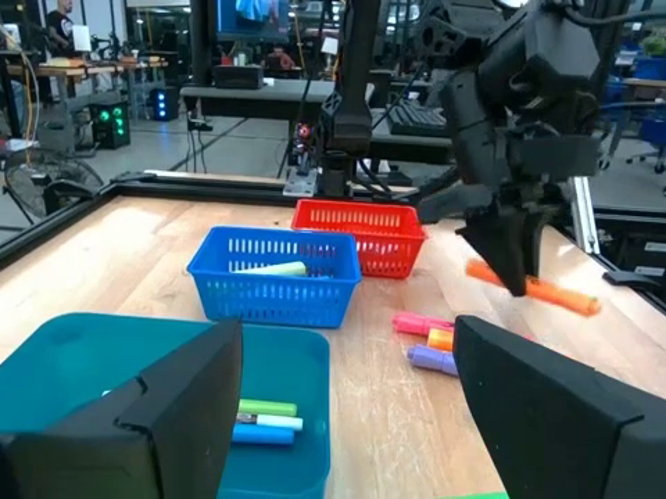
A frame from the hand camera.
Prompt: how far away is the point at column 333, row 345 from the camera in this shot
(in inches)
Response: 15.5 inches

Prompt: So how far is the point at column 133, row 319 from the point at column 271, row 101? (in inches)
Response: 33.5 inches

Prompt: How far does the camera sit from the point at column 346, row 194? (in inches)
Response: 28.6 inches

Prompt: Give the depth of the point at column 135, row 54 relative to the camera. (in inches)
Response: 157.5 inches

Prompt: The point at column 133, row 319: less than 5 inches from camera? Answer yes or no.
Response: No

